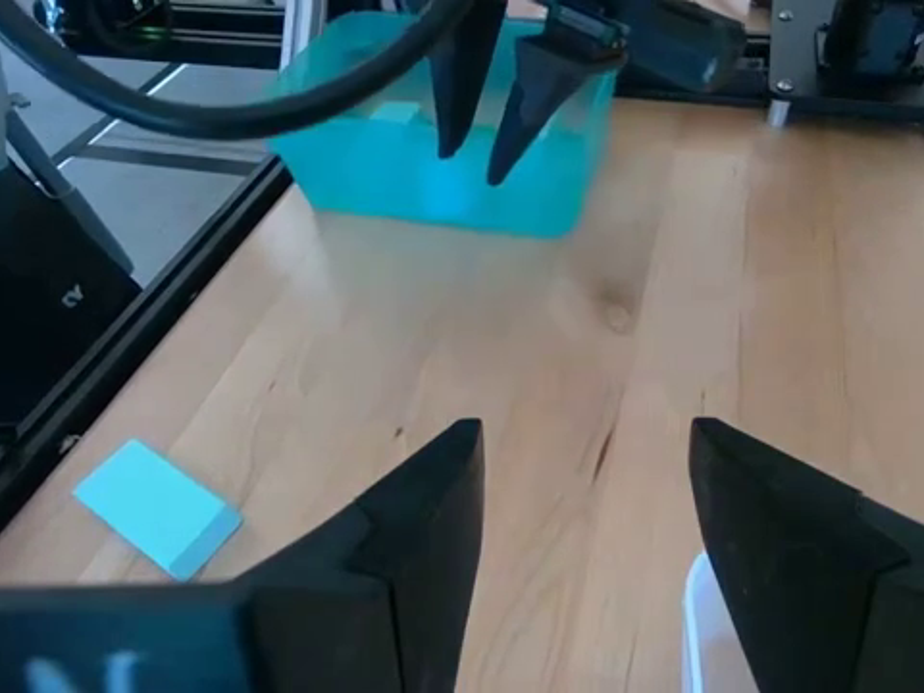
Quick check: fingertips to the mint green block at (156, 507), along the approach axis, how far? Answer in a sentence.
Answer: The approach-axis offset between the TCP and the mint green block at (156, 507) is 4.1 in.
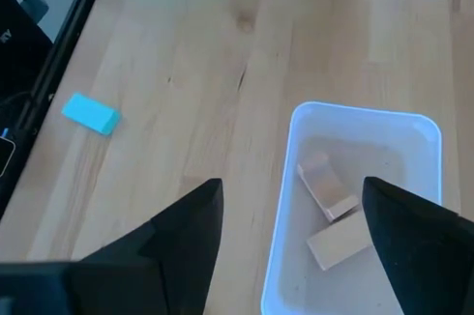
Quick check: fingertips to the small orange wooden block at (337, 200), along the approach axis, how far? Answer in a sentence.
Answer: The approach-axis offset between the TCP and the small orange wooden block at (337, 200) is 6.4 in.
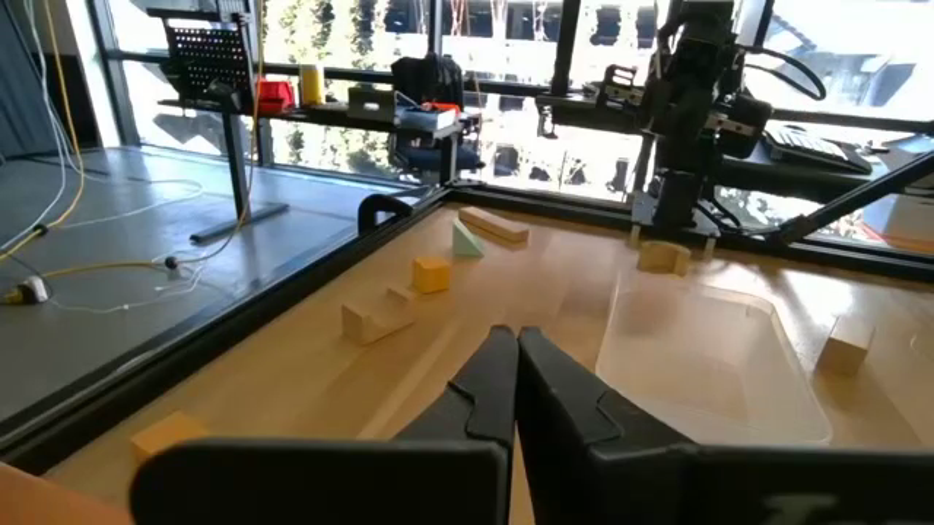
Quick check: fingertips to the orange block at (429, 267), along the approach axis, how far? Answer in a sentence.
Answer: The approach-axis offset between the TCP and the orange block at (429, 267) is 15.3 in.
